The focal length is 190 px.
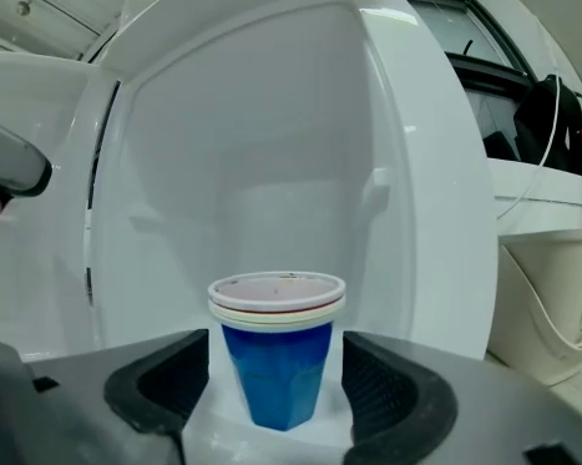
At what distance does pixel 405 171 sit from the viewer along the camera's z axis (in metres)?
0.21

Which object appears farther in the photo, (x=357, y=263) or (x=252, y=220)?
(x=252, y=220)

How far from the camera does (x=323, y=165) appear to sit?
0.775 feet

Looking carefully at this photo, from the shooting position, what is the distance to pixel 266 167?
0.849ft

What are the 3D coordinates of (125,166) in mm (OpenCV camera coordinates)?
(-171, -71, 149)

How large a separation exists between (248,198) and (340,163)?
0.13 m

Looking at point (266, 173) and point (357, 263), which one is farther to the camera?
point (266, 173)

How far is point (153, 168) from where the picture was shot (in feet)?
0.60

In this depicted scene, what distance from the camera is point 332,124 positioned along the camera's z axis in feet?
0.74

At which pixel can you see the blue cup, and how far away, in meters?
(278,354), 0.065 meters

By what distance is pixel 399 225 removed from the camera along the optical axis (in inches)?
8.18

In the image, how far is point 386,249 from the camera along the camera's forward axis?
211 mm

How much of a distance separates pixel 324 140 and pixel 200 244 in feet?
0.74

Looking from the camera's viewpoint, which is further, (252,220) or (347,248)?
(252,220)

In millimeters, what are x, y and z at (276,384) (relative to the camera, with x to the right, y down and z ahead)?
(-5, 65, 67)

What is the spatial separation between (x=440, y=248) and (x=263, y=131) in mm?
278

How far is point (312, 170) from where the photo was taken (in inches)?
9.47

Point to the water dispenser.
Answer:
(286, 122)
